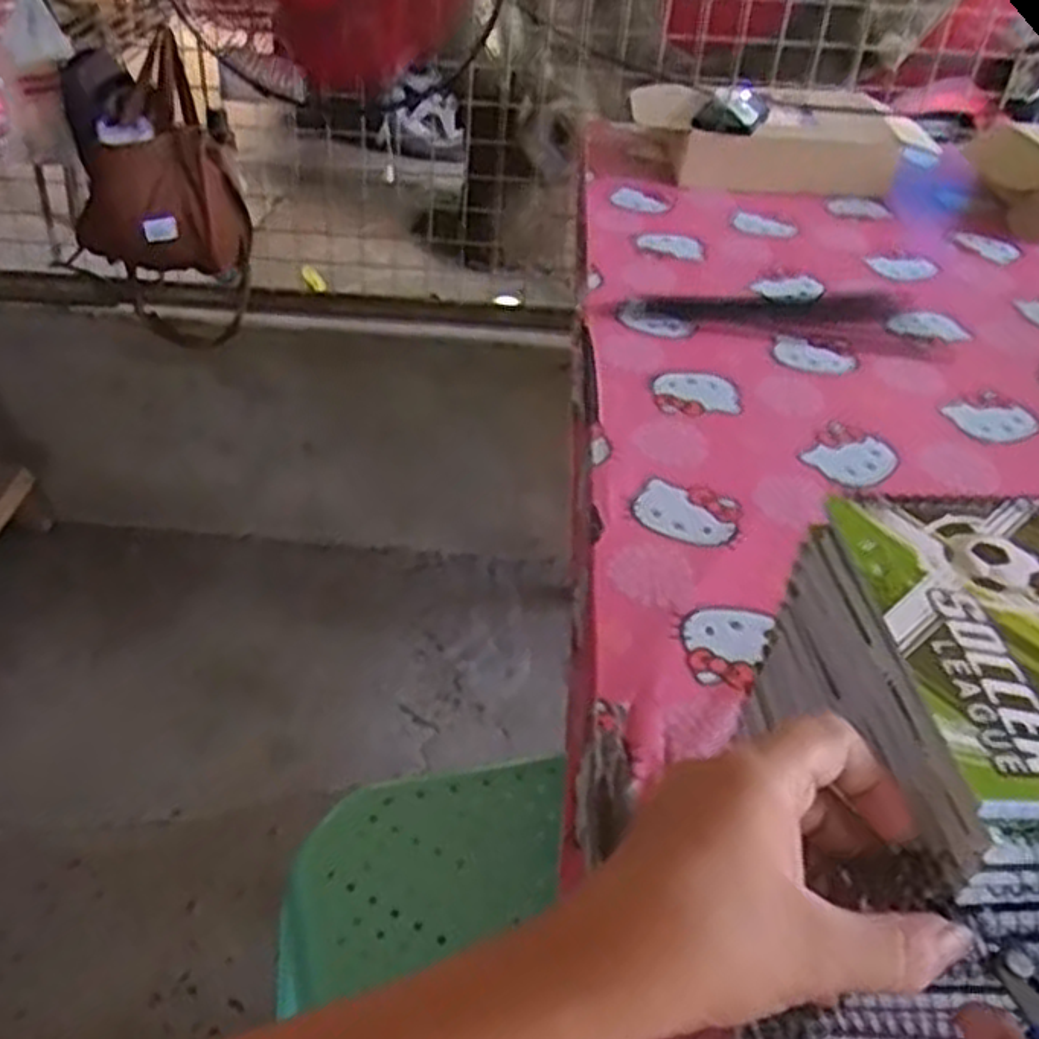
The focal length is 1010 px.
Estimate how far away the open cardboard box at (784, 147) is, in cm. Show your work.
Endpoints: (633, 123), (930, 135)
Actual size ≈ 36.4 cm
Apparent size = √((930 - 633)² + (135 - 123)²) = 297 px
Distance from the camera = focal length × actual size / apparent size = 1010 × 36.4 / 297 = 123.8 cm
